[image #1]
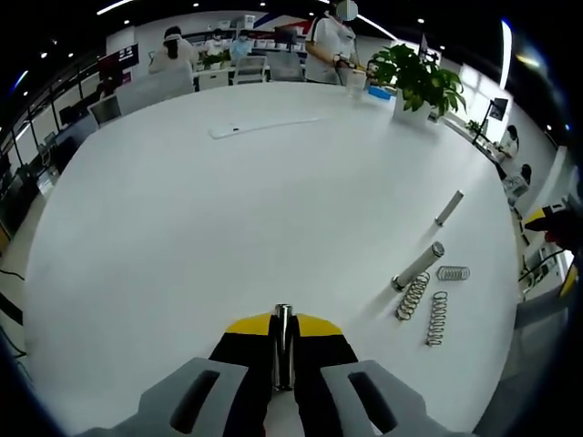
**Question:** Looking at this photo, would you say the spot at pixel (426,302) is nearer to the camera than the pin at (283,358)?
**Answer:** no

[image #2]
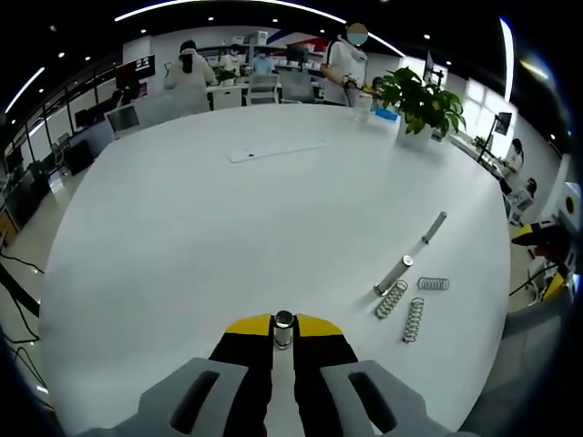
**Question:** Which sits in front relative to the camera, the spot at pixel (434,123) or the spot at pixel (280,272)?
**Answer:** the spot at pixel (280,272)

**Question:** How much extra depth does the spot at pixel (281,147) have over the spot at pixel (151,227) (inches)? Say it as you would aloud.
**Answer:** eight inches

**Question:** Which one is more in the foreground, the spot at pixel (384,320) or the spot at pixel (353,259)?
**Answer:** the spot at pixel (384,320)

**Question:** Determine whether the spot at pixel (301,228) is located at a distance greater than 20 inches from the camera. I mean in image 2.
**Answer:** no

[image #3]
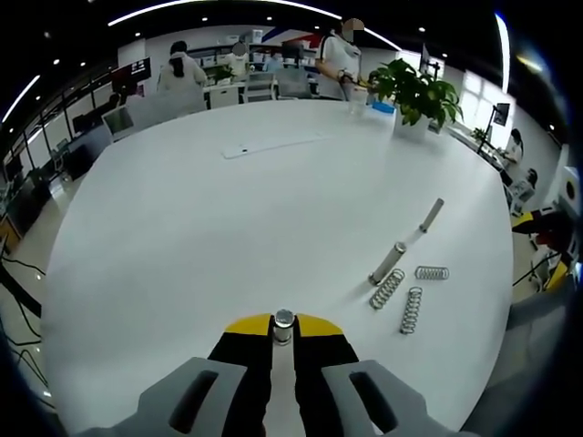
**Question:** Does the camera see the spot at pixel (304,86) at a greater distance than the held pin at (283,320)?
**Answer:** yes

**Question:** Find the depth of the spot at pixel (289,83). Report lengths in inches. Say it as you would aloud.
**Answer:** sixty-nine inches

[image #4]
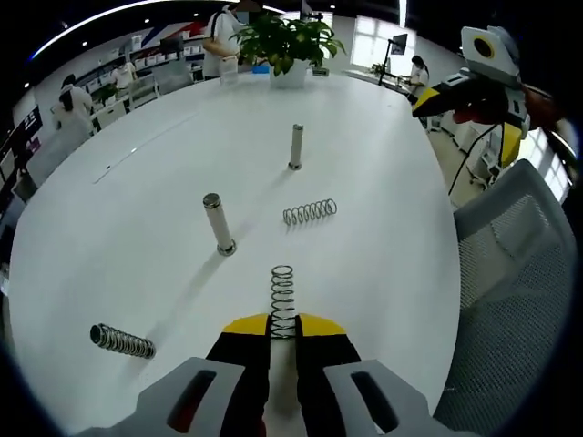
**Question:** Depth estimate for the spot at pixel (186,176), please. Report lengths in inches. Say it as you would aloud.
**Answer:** nine inches

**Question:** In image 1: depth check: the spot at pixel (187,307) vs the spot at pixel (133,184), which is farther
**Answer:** the spot at pixel (133,184)

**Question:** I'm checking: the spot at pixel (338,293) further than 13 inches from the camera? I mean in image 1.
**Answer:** no

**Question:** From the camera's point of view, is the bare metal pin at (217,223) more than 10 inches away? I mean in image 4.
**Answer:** no

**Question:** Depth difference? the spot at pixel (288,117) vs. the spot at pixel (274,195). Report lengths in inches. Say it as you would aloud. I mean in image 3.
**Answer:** thirteen inches

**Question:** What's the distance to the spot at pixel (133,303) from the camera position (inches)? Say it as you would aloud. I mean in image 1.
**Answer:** four inches

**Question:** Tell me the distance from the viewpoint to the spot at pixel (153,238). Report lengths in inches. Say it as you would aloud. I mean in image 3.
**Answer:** eight inches

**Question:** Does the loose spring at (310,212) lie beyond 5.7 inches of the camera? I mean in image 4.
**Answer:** yes

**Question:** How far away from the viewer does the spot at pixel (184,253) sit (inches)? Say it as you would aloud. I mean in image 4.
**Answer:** six inches

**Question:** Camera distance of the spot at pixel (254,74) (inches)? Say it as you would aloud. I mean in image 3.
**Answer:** eighty-four inches

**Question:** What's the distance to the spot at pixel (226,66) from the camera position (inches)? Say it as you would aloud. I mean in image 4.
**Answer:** twenty-three inches

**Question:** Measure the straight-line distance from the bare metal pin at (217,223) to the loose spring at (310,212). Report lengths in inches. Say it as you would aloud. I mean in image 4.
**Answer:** four inches

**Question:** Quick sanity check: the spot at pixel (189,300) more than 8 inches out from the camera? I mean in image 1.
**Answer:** no

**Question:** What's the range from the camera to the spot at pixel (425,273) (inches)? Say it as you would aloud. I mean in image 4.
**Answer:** six inches

